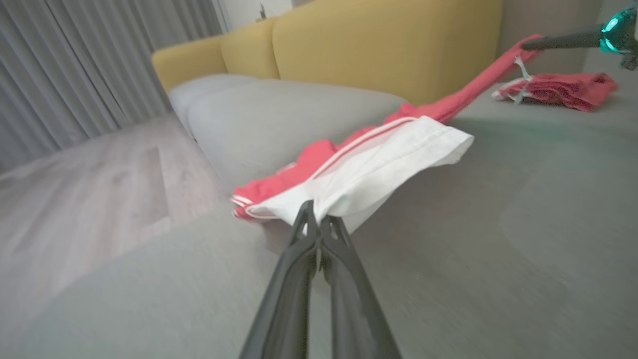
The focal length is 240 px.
The image puts pixel (136, 140) at a depth of 2.21 m.
The image puts pixel (198, 48) at a depth of 2.25 m.
Pixel (468, 127) is at a depth of 0.39 m.
Seen from the camera, pixel (53, 119) lies at a depth of 2.47 m.
